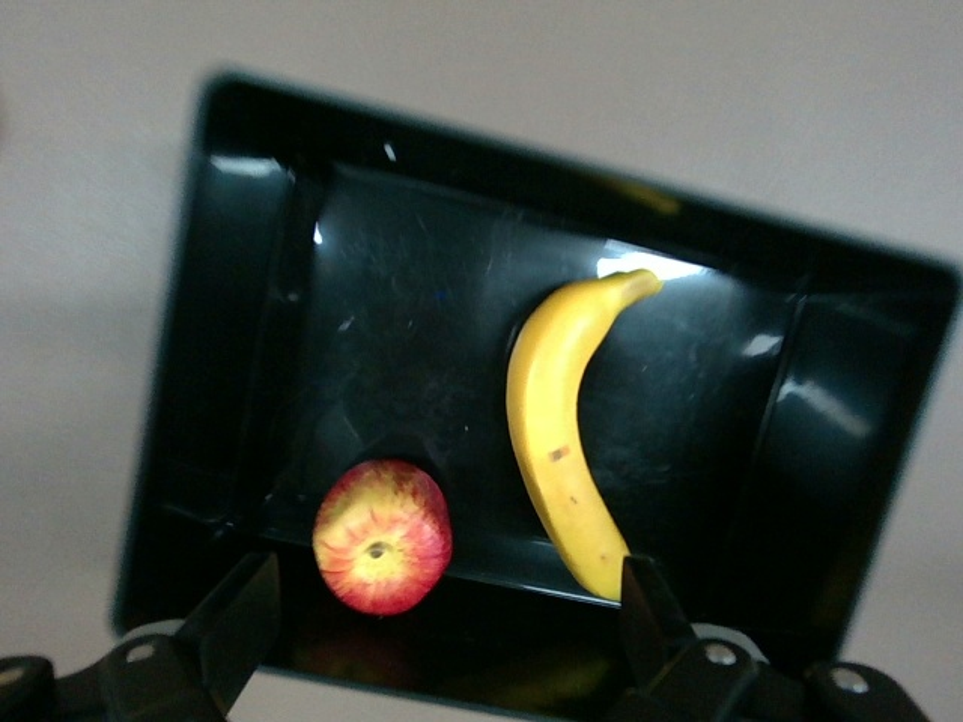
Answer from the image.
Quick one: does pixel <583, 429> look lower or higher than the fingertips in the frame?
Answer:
higher
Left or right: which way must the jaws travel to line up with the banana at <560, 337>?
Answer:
right
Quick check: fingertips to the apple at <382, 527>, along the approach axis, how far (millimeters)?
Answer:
around 108 millimeters
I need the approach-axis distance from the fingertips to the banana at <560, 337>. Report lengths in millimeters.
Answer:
around 135 millimeters
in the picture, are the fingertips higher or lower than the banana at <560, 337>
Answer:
lower
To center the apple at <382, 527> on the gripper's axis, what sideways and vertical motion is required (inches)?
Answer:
left 1.5 inches, down 0.9 inches
